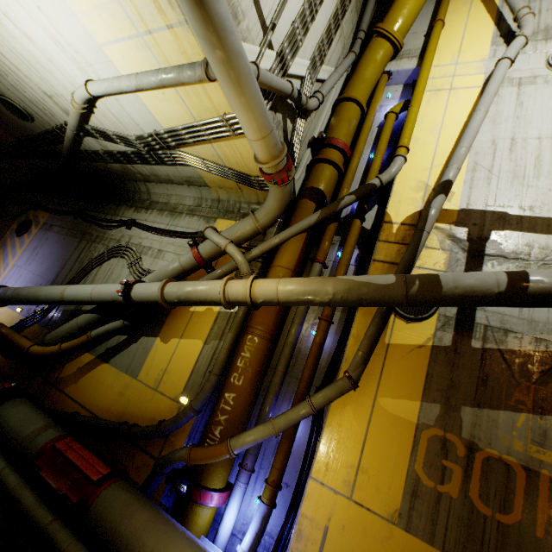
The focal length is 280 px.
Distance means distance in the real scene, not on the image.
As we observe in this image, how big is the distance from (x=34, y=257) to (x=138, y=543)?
33.7 feet

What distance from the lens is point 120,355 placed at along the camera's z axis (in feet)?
22.3

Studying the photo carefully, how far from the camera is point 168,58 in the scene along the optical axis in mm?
4445

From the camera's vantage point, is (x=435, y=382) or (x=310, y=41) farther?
(x=310, y=41)

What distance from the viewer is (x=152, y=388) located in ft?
20.1

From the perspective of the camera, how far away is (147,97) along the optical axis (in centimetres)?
540

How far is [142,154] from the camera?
7.26 metres

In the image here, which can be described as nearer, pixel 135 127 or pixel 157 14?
pixel 157 14

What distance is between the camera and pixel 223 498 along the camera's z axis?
4793 millimetres

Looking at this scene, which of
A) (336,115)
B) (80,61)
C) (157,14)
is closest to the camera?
(157,14)

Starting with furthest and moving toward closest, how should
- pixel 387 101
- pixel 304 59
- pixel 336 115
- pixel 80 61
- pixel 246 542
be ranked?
1. pixel 387 101
2. pixel 336 115
3. pixel 304 59
4. pixel 80 61
5. pixel 246 542

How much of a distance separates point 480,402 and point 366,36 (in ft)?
32.7

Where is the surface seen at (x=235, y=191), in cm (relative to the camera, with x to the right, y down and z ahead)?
(-107, -226, 736)

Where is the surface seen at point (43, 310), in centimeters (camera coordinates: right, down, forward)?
(-709, 106, 841)

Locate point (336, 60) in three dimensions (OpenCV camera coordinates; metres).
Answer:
(1.72, -6.07, 7.79)

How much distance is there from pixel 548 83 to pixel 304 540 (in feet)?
32.9

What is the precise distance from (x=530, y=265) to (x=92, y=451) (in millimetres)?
8409

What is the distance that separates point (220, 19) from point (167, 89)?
7.50 ft

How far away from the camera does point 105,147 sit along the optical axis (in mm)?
7758

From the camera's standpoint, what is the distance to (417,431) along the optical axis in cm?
425

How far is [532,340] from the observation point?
13.9 feet

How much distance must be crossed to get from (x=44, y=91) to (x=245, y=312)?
22.9ft

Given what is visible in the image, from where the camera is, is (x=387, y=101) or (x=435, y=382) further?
(x=387, y=101)
